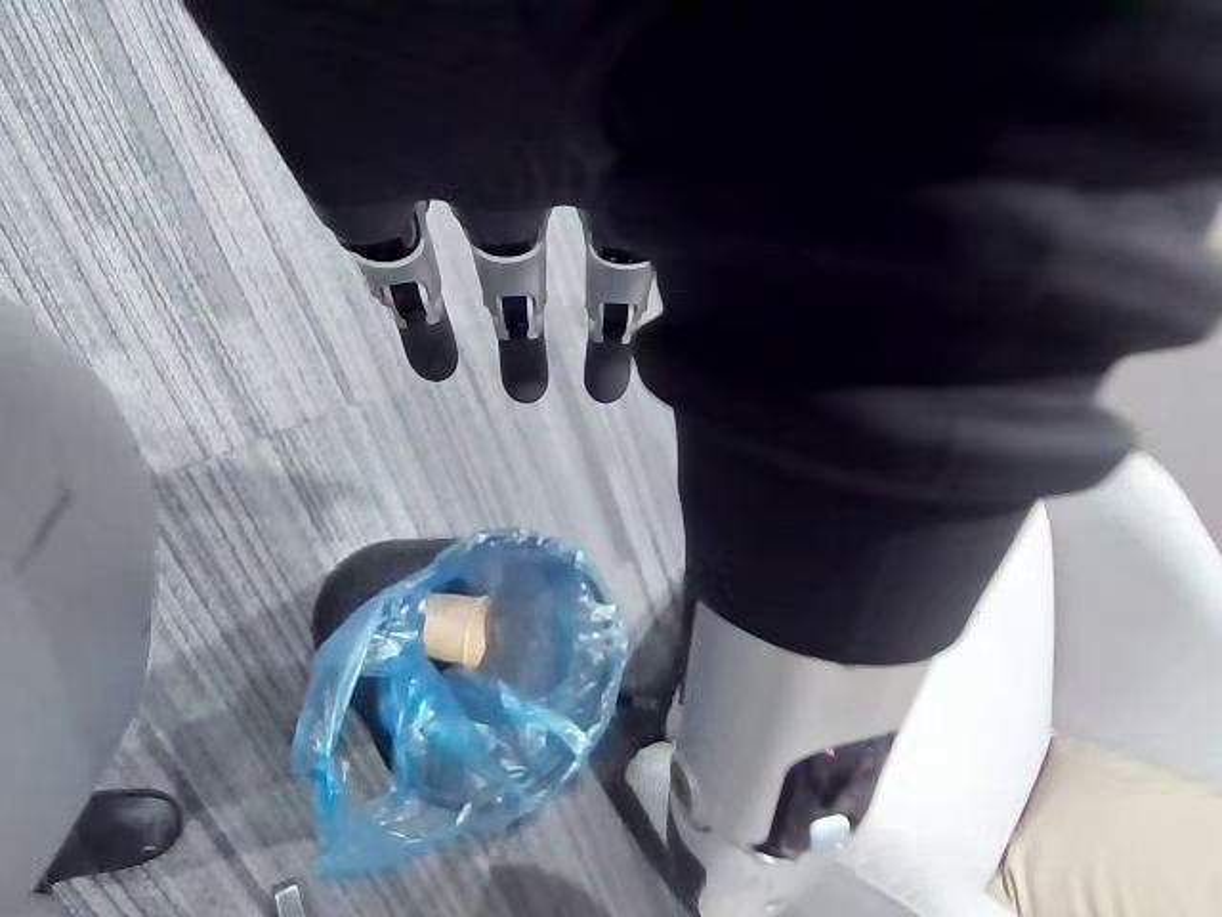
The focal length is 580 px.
teleop here, will the blue plastic bag fit between the pads at 0.57m open? Yes.
The blue plastic bag is how far from the camera in meters? Round it. Number only. 0.49
